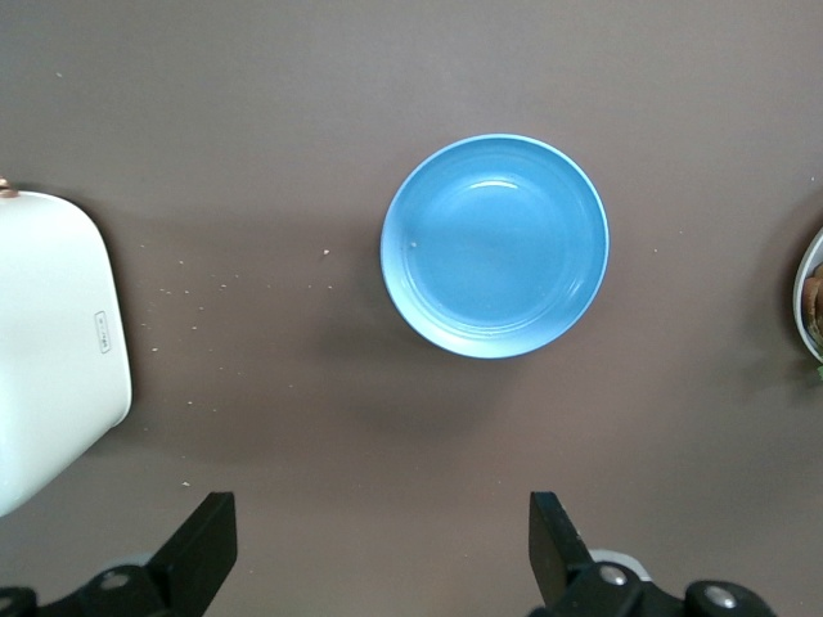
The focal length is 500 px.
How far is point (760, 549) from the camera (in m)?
0.574
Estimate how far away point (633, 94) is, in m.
0.417
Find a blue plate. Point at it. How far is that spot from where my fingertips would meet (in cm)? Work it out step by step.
Where the fingertips would meet: pixel (384, 502), depth: about 16.4 cm
Blue plate: pixel (495, 238), depth: about 45.0 cm
Forward = object depth - fingertip depth = 45.0 - 16.4 = 28.6 cm
Right of the fingertips: about 8.2 cm
Down from the fingertips: about -13.1 cm
Straight-line distance = sqrt(forward^2 + right^2 + down^2) = sqrt(28.6^2 + 8.2^2 + (-13.1)^2) = 32.5 cm
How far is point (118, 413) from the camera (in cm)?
47.2
